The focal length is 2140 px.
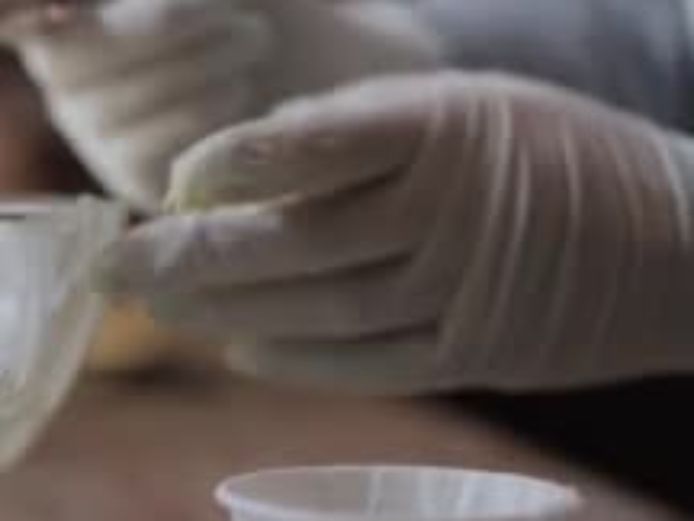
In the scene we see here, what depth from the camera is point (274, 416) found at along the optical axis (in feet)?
5.51

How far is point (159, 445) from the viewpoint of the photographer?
1.48 meters

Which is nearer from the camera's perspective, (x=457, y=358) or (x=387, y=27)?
(x=457, y=358)

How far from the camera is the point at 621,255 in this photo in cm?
82

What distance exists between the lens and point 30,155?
2.46 meters

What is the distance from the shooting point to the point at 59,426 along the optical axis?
1.56 meters

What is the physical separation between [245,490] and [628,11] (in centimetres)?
70

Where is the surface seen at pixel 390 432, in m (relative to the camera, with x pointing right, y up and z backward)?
(0.03, -0.13, -1.59)

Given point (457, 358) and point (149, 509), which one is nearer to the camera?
point (457, 358)

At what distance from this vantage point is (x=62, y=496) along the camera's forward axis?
1223 millimetres

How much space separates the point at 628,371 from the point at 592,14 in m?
0.43

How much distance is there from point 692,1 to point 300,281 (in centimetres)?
43

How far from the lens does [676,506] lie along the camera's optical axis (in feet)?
7.62

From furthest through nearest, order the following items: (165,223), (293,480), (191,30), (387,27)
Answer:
(387,27), (191,30), (165,223), (293,480)

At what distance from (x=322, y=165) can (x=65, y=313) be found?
106 millimetres

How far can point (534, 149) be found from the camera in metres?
0.81

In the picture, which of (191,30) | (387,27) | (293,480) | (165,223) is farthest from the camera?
(387,27)

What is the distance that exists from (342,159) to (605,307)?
129 millimetres

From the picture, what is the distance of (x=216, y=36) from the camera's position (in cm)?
100

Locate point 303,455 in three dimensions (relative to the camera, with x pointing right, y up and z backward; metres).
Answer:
(-0.03, -0.13, -1.40)

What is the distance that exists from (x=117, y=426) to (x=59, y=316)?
860mm

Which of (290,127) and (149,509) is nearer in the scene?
(290,127)

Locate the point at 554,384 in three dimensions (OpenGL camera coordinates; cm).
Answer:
(8, -5, -87)
